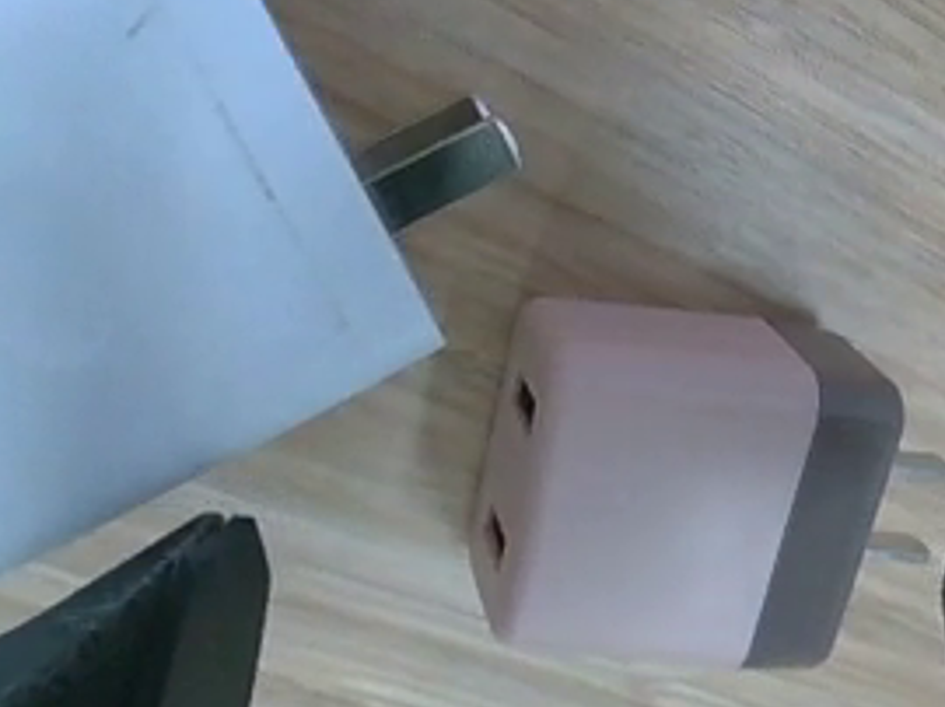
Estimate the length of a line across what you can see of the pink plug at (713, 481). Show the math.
Real span ≈ 4.3 cm
Endpoints: (697, 662), (728, 317)
Apparent span = √((728 − 697)² + (662 − 317)²) = 346 px
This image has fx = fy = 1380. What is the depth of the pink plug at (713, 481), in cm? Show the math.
Distance from the camera = focal length × real span ÷ apparent span = 1380 × 4.3 ÷ 346 = 17.2 cm
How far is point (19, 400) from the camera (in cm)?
12.9
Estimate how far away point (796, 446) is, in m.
0.161
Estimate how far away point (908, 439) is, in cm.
20.0
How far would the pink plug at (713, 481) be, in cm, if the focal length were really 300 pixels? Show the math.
Distance from the camera = focal length × real span ÷ apparent span = 300 × 4.3 ÷ 346 = 3.7 cm
